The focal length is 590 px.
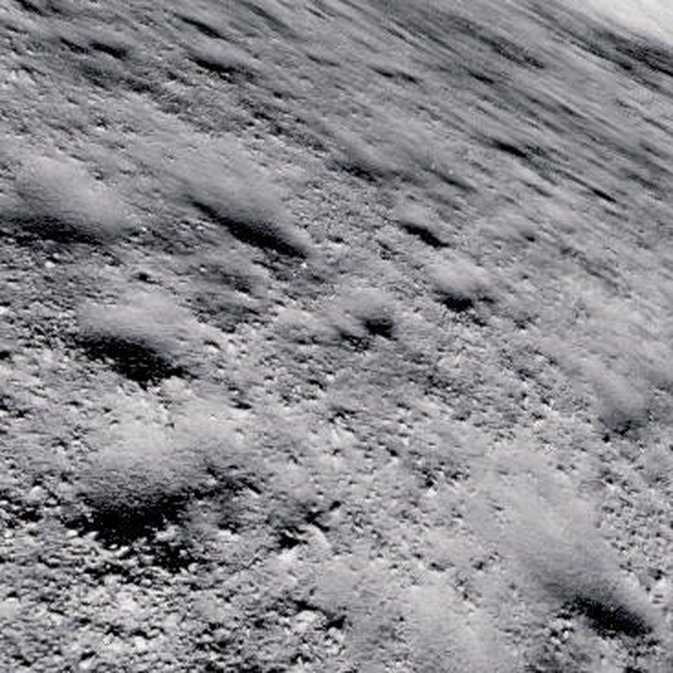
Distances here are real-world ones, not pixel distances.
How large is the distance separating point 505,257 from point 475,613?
4799mm

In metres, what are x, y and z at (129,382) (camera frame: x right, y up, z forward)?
(-1.28, -0.28, 3.58)

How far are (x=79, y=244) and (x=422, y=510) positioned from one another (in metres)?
3.05

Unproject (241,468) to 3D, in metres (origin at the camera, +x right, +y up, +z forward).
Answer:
(-0.59, -0.81, 3.59)

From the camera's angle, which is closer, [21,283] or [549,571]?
[21,283]

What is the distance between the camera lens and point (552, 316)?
7.11 metres

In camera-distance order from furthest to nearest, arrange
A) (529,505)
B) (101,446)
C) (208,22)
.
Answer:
(208,22) > (529,505) > (101,446)

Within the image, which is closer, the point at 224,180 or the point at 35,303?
the point at 35,303

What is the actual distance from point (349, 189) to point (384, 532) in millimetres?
4075

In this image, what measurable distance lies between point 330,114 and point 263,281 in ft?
12.9

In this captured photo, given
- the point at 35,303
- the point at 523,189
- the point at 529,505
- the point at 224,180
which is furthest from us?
the point at 523,189

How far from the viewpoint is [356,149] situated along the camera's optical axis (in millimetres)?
7493

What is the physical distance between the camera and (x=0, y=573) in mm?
2612

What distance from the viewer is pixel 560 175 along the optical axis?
11.2 metres

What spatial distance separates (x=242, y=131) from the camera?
250 inches

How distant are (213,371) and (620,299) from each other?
264 inches

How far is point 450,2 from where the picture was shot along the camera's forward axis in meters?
18.6

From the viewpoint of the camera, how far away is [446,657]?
3.50 metres

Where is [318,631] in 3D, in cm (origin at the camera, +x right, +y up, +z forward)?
(-10, -161, 319)

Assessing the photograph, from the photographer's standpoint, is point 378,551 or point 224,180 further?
point 224,180

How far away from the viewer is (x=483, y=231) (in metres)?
7.71

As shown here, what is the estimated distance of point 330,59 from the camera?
9368 mm

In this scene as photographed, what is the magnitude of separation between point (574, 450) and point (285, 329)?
9.90 feet
